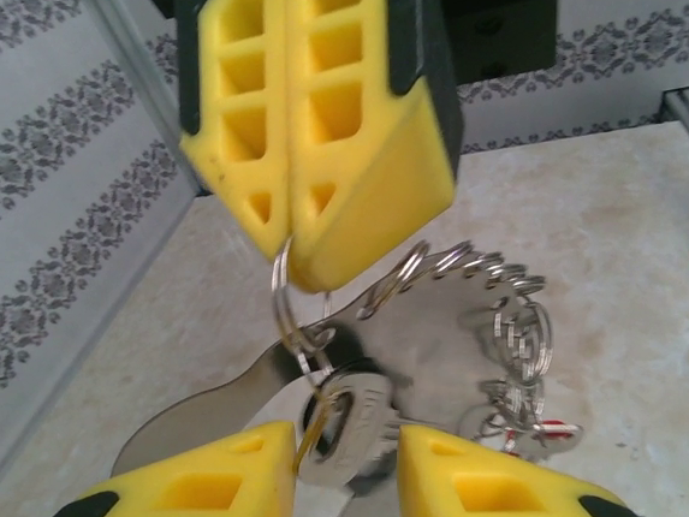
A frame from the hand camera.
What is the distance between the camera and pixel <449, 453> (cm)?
7.8 centimeters

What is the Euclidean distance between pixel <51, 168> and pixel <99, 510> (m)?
0.658 meters

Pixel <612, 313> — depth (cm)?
39.9 centimeters

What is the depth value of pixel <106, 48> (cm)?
70.7 centimeters

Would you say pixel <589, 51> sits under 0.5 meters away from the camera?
no

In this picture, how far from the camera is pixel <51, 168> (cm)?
60.2 centimeters

